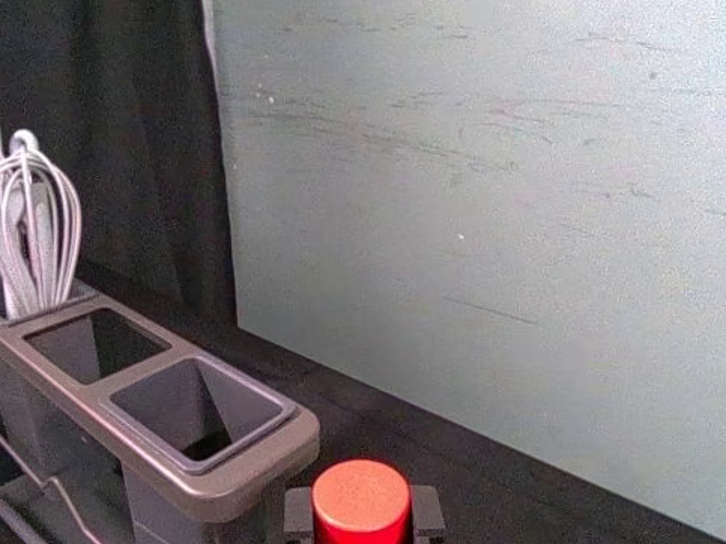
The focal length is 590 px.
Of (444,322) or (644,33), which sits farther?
(444,322)

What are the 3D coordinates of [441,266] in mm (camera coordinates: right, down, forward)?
(103, -6, 798)

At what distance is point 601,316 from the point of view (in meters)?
0.697

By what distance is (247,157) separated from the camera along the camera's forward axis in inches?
36.70

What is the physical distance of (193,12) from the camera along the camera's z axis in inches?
33.66

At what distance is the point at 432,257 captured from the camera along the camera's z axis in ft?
2.629

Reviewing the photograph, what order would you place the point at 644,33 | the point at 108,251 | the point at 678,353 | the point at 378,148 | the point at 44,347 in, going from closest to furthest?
the point at 44,347 → the point at 644,33 → the point at 678,353 → the point at 378,148 → the point at 108,251

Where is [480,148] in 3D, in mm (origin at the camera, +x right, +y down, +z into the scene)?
(137, -146, 714)

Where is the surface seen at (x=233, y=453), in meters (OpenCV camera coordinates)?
(-0.046, 0.064, 0.204)

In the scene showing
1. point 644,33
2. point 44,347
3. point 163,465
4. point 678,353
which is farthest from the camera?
point 678,353

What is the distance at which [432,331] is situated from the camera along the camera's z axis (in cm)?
84.1

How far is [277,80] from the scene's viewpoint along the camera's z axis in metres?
0.848

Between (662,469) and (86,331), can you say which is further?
(662,469)

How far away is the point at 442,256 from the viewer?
79.1cm

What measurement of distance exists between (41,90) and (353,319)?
0.552 meters

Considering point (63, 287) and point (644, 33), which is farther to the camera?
point (644, 33)

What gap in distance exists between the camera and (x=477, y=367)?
818mm

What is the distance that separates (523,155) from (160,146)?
1.797ft

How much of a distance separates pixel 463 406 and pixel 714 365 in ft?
1.052

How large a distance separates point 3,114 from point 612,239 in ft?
2.568

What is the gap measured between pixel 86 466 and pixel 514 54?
1.892 ft

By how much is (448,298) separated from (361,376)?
22.6 centimetres

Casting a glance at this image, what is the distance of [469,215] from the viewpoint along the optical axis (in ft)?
2.460
